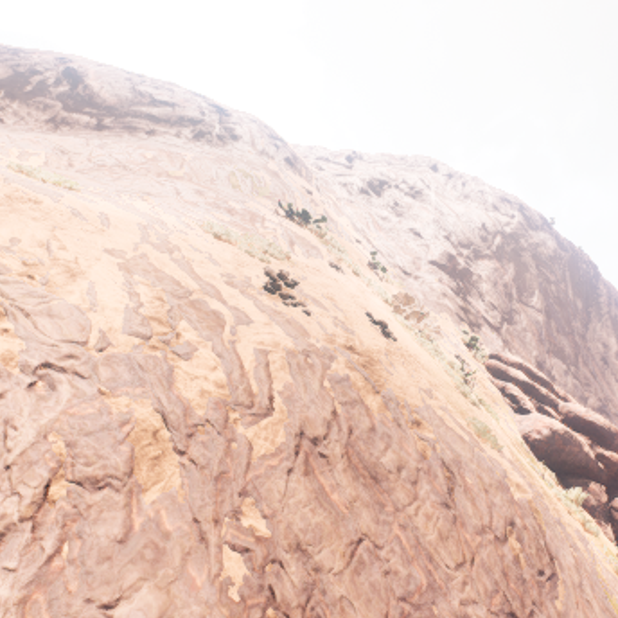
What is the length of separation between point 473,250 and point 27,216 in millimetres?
26751

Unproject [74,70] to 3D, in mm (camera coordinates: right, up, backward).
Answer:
(-8842, 9292, -23905)

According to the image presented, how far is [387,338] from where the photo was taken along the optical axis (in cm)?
1010

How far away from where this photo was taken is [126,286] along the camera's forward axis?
5.82 meters

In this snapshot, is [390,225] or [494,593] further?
[390,225]

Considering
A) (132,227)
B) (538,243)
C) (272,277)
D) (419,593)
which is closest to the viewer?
(419,593)

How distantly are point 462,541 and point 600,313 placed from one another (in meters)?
42.2

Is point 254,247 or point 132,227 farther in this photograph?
point 254,247

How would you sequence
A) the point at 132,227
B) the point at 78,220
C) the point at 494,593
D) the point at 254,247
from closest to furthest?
the point at 494,593 < the point at 78,220 < the point at 132,227 < the point at 254,247

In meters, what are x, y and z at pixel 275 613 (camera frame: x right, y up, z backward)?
(-0.19, -2.09, -4.12)

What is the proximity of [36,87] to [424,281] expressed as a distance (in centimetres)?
1617

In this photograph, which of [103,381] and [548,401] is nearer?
[103,381]

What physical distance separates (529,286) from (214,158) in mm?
21141

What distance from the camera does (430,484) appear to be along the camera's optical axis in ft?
21.2

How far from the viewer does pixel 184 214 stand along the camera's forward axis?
10.8m

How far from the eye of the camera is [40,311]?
467 centimetres

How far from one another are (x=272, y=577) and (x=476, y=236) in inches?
1168

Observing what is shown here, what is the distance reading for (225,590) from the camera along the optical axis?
398 centimetres

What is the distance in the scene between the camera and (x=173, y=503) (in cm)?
417

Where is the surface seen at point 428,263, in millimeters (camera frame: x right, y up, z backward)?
(5618, 2124, -25874)

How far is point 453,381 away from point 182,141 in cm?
1271

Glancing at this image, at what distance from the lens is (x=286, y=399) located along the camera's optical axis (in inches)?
232

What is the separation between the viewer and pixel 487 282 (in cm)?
2865
